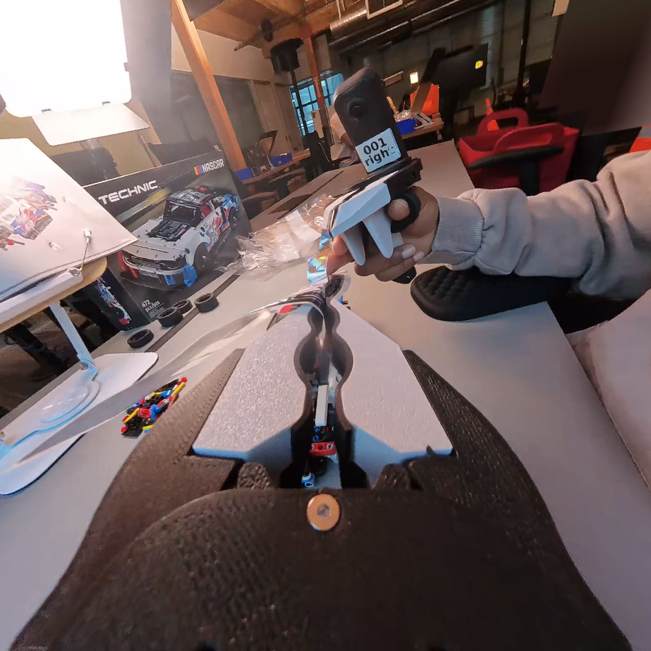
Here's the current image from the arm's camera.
Q1. How far does point (536, 65) lie from the point of view of this shot?
[A] 2533 mm
[B] 3566 mm
A1. B

Q2. distance camera point (631, 501)
[A] 329 mm
[B] 635 mm
[C] 1226 mm
[D] 170 mm
A2. D

Q3. Is point (648, 158) nearer to the point the photo was taken from than point (491, 555)?
[A] No
[B] Yes
A3. A

